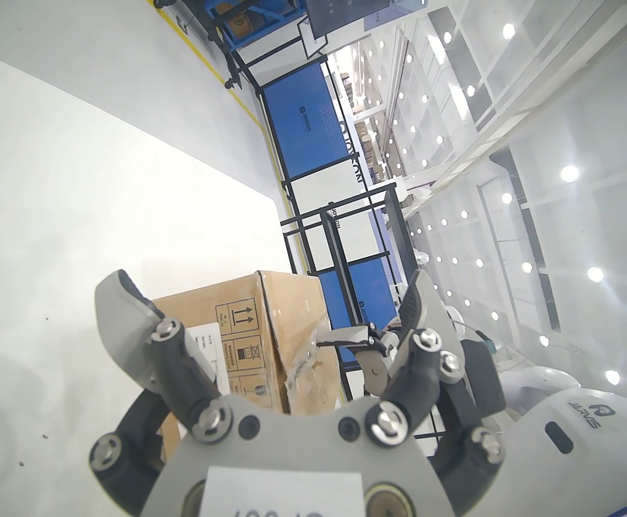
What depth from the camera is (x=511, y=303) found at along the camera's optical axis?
4.712 metres

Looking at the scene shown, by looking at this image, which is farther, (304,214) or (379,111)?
(379,111)

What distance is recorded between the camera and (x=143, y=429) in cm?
7.0

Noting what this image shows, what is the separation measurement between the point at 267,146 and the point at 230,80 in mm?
978

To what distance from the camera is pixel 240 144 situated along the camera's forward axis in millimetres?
2454

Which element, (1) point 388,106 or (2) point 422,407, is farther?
(1) point 388,106

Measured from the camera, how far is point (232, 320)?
0.249m

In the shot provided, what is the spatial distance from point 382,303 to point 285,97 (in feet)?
10.614

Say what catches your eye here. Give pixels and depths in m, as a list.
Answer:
- box (246, 312): 0.245 m

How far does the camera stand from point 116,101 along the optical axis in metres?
1.081

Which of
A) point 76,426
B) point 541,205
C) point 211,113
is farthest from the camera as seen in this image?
point 541,205

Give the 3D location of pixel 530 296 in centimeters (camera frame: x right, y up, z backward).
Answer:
(481.3, -71.5, -461.2)

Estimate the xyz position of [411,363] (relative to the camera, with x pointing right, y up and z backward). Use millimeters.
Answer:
(38, -34, -78)

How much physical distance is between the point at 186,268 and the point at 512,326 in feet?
21.404

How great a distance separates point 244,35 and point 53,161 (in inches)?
133.49

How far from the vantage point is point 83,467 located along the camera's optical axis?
0.576 ft

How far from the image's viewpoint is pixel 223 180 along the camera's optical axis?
0.541 metres

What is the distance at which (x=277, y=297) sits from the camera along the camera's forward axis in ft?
0.886
